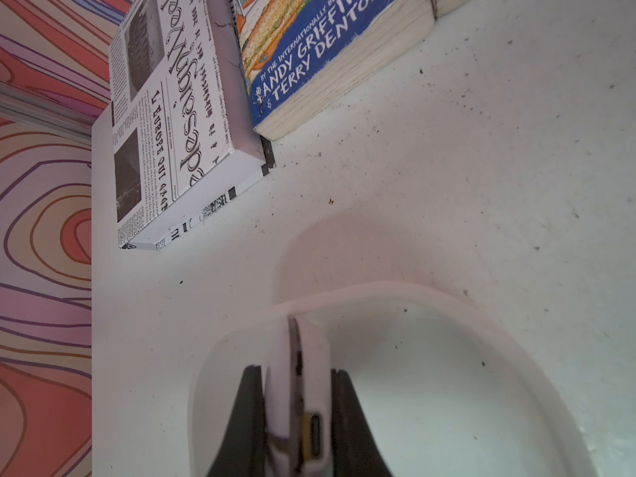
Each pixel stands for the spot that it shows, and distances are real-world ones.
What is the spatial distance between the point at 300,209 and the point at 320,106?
69 millimetres

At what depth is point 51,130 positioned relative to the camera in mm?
440

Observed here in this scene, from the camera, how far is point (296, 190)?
19.8cm

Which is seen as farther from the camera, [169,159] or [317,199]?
[169,159]

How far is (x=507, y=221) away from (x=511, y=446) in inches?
3.73

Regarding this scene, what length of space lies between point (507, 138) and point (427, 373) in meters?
0.117

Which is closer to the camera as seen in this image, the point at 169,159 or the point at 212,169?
the point at 212,169

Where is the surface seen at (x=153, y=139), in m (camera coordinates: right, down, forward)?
(-0.151, -0.085, 0.242)

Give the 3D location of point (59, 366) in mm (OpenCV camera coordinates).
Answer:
(-368, 171, 379)

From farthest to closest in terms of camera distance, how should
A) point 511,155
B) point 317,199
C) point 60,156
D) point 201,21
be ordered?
1. point 60,156
2. point 201,21
3. point 317,199
4. point 511,155

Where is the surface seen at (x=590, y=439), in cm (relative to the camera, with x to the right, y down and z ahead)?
(10.9, 7.5, 10.8)

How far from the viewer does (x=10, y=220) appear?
1.236ft

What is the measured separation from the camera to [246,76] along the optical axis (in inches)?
8.02

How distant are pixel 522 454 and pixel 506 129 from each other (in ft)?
0.457

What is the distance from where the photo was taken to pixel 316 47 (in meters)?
0.163

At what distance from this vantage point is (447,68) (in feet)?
0.483

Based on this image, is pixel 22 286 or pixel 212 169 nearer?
pixel 212 169

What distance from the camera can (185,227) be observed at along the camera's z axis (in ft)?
0.883

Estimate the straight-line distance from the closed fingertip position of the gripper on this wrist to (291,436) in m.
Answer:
0.030

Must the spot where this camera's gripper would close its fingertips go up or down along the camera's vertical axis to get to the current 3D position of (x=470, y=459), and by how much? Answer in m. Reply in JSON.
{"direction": "down", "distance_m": 0.047}

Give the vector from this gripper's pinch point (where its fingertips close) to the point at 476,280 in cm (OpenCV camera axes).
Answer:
(7.9, -3.0, 3.7)

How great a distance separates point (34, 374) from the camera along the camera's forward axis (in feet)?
1.174

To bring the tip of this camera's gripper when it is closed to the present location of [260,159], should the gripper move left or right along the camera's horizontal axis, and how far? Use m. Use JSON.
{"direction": "left", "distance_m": 0.044}

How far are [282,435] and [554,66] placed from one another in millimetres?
178

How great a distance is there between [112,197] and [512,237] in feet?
1.521

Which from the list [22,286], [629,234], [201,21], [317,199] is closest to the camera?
[629,234]

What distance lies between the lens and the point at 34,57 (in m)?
0.362
